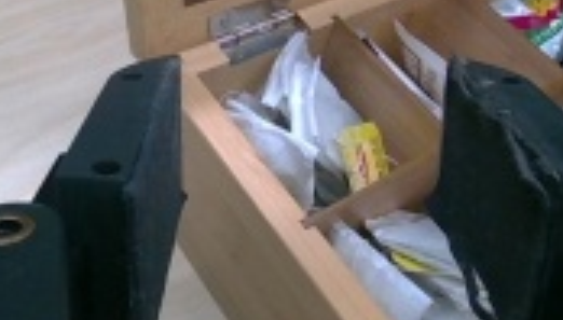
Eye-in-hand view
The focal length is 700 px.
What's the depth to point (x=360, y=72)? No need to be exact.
Approximately 11 inches.
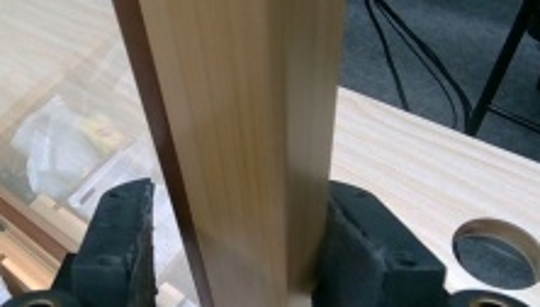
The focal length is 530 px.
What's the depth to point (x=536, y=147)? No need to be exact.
Approximately 50 inches.
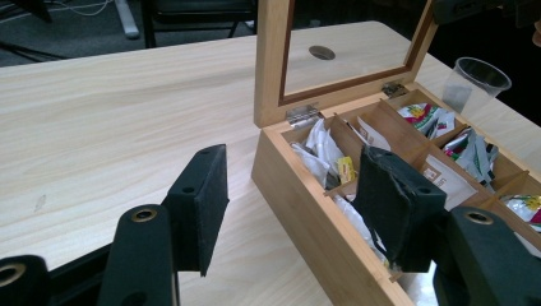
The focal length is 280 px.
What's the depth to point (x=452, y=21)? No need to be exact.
Approximately 11 inches.
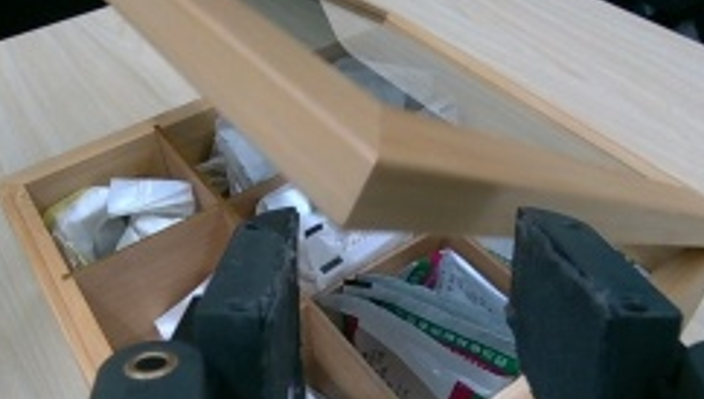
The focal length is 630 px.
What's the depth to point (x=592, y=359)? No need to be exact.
Approximately 3 inches.
